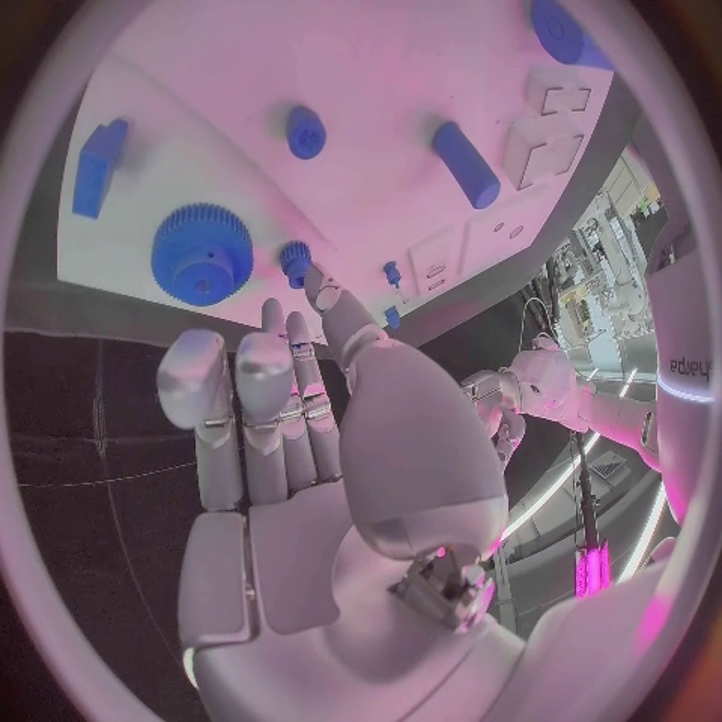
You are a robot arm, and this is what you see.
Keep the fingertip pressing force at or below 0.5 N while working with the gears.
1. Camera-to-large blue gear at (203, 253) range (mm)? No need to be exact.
80
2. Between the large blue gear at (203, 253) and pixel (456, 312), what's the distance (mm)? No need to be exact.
521
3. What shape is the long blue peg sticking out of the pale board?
The peg is a cylinder.
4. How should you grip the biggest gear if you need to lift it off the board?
By its rim, pulling straight out
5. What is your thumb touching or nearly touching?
The small blue gear
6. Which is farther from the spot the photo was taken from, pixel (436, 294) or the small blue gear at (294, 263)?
pixel (436, 294)
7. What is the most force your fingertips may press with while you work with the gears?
Your fingertips may press with at most 0.5 N.
